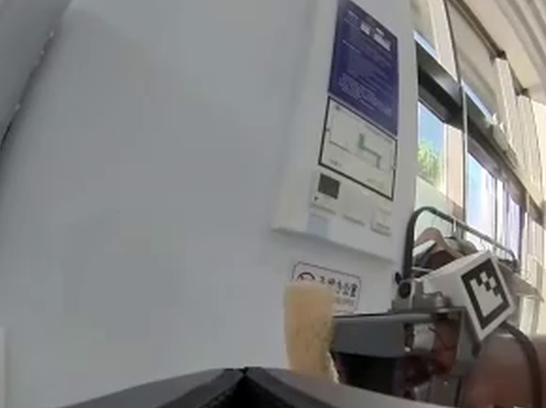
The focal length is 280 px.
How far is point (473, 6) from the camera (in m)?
2.384
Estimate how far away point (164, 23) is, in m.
0.578
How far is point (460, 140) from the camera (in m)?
1.631
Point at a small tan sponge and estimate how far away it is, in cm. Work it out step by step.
Location: (305, 301)
Endpoints: (284, 333), (331, 331)
Size in the image = √((331 - 284)² + (333 - 331)²) = 47 px
True size ≈ 3.9 cm
Distance from the camera = focal length × true size / size in the image = 280 × 3.9 / 47 = 23.2 cm
